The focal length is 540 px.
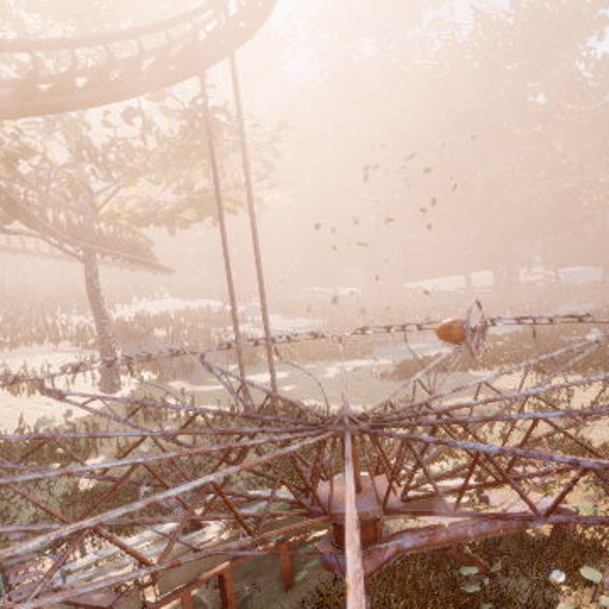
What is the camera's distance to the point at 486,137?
57.5 meters

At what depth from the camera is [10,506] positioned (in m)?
14.1

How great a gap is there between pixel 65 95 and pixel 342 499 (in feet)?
41.2

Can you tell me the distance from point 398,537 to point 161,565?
3.15m

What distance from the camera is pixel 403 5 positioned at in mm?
62430

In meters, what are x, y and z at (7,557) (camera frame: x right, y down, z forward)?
(-1.45, 1.27, 2.82)

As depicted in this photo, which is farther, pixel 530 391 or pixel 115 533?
pixel 115 533

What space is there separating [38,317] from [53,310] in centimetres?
306

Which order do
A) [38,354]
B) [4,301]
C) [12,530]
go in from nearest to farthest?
[12,530], [38,354], [4,301]

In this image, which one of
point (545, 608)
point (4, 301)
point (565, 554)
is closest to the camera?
point (545, 608)

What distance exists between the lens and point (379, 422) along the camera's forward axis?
5644 millimetres

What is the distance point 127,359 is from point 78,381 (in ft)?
66.9

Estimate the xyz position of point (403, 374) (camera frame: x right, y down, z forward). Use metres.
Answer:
(4.46, 3.17, 23.47)

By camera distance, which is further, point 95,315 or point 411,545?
point 95,315

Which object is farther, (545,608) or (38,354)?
(38,354)

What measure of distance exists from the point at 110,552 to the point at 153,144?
1060 inches

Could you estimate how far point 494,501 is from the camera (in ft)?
29.8

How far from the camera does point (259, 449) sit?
5.25 m

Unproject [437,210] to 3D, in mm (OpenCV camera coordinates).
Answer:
(14131, -9540, 56775)

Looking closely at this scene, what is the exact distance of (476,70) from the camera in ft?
202

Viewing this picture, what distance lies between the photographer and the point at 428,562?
314 inches

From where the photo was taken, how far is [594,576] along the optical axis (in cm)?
602

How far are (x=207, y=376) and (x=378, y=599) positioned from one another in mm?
22709
